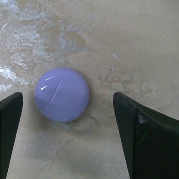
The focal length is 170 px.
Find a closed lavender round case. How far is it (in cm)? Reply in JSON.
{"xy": [62, 95], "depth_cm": 14.7}
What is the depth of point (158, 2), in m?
0.164
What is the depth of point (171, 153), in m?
0.066
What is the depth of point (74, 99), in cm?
14.7
